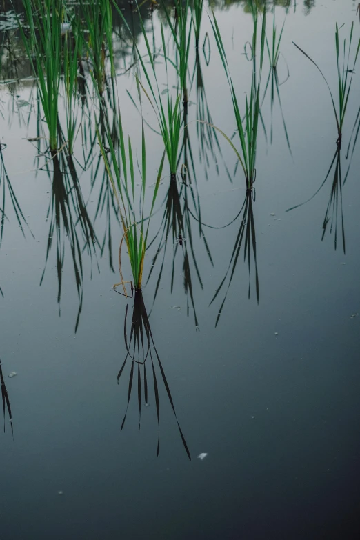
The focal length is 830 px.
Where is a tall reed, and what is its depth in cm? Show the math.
Location: (341, 77)
Edge pixels: (336, 23), (339, 143)
Size in the image = sqrt((339 - 336)^2 + (143 - 23)^2) = 120 px
Real size: about 60.8 cm
Distance = focal length * real size / size in the image = 830 * 60.8 / 120 = 420.5 cm
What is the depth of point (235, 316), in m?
2.94
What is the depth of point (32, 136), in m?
4.19
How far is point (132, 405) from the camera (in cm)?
268.6
